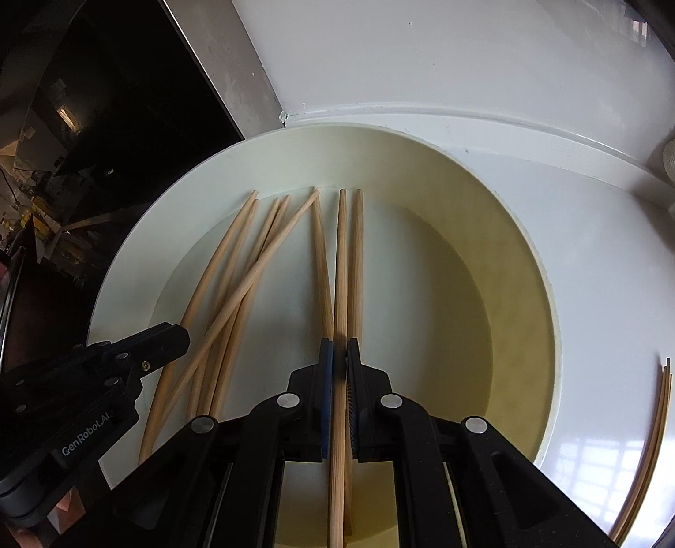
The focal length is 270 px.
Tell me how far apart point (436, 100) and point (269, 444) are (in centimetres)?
28.1

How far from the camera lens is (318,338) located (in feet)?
0.512

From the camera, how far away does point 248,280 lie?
178 millimetres

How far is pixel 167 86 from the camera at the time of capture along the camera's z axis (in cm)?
14.9

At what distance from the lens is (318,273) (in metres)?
0.175

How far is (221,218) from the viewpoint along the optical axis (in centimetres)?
22.2

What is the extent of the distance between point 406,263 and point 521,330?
0.272 ft

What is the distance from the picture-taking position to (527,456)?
0.063m

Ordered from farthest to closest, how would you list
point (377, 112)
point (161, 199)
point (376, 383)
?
1. point (377, 112)
2. point (161, 199)
3. point (376, 383)

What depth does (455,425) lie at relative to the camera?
69mm

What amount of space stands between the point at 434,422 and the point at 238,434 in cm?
5.9

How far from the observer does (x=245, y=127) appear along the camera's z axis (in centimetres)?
20.4

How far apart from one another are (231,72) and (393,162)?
15.9cm

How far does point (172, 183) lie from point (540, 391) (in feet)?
1.220

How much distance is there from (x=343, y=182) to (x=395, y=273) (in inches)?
3.22

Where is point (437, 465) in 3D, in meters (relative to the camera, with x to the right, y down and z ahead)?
(0.024, 0.045, 0.049)

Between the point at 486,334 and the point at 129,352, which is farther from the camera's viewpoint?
the point at 486,334

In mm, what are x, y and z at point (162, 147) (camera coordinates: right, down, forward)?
(-181, -133, 216)

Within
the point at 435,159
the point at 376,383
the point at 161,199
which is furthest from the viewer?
the point at 161,199

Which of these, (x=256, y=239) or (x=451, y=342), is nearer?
(x=451, y=342)

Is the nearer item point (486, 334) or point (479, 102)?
point (486, 334)

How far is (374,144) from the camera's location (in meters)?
0.157

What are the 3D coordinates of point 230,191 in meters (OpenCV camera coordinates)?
(-0.089, -0.070, 0.207)
